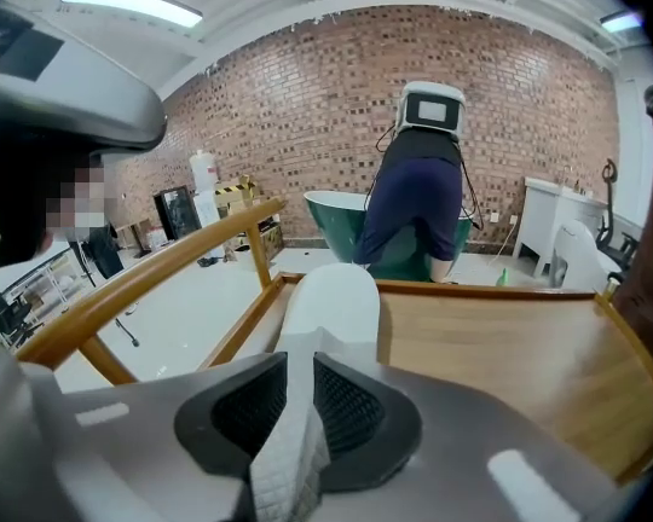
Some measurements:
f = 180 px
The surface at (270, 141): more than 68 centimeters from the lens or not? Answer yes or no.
Yes.
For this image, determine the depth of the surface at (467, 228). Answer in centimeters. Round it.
112 centimeters.
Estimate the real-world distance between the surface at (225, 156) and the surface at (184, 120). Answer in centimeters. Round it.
92 centimeters.
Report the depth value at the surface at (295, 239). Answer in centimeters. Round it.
211 centimeters.
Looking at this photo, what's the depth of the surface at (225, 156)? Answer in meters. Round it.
1.79 meters.
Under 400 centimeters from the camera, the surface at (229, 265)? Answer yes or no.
Yes.
